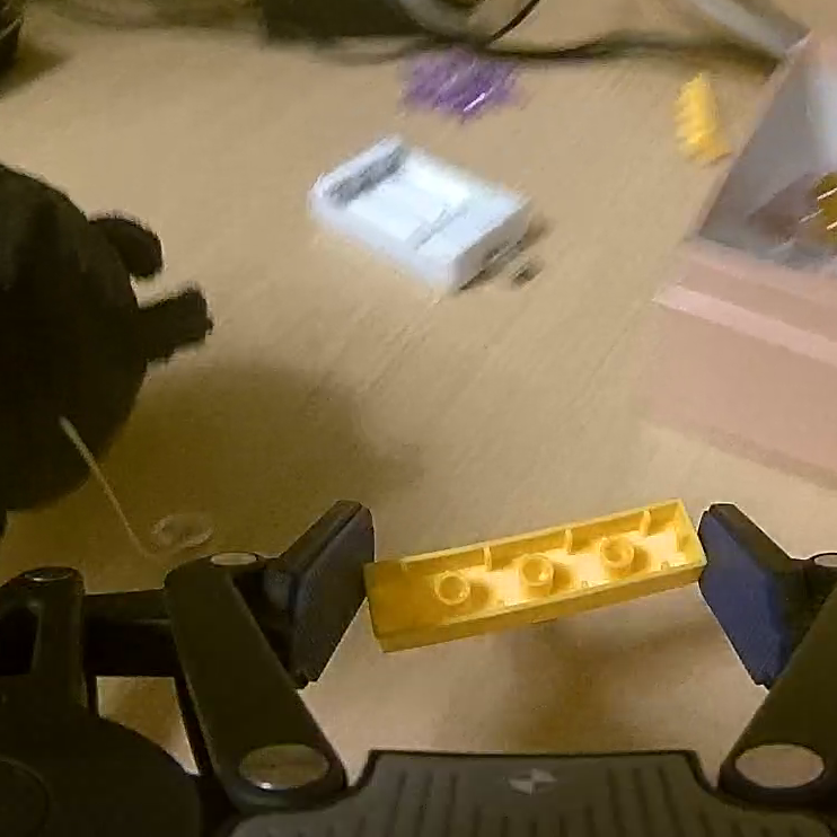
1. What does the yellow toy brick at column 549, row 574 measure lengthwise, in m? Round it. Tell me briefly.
Probably 0.05 metres.
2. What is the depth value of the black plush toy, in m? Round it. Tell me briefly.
0.13 metres or so.
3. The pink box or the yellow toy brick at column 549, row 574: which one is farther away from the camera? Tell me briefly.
Farther: the pink box
